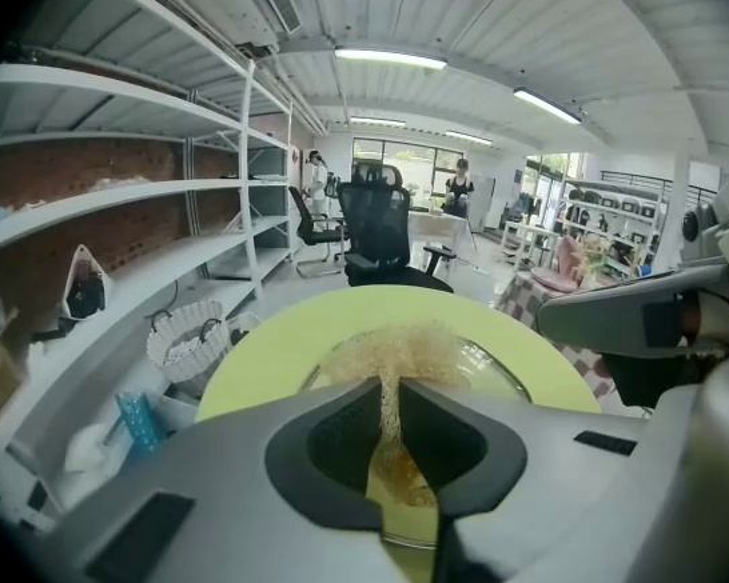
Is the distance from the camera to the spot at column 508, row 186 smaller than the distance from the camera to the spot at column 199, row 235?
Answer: no
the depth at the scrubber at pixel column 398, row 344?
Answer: 11.2 centimeters
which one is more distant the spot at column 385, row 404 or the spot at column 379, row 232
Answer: the spot at column 379, row 232
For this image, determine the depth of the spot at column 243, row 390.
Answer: 23.6 centimeters
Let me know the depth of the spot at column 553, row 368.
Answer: 25.9 centimeters
